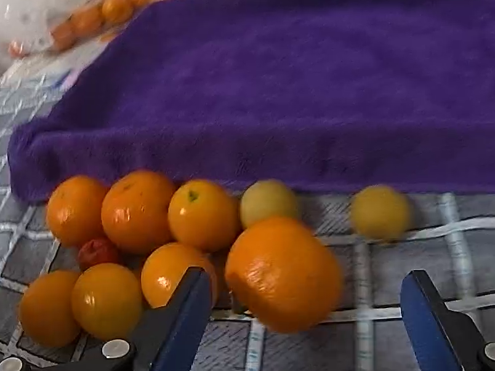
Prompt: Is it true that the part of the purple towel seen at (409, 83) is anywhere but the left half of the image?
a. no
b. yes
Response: b

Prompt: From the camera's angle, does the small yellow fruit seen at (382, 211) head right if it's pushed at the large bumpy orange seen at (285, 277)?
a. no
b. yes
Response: a

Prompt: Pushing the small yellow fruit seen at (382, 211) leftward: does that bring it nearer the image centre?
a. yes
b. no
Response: a

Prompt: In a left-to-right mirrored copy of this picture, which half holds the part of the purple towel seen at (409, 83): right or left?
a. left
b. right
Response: a

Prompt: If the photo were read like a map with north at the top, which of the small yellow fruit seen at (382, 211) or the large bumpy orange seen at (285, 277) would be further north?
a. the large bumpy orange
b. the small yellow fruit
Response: b

